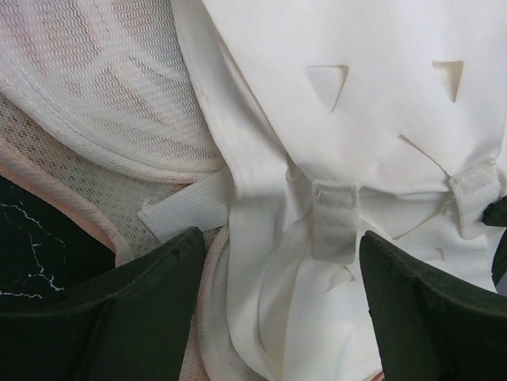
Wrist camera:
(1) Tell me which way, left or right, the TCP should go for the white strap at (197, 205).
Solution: Left.
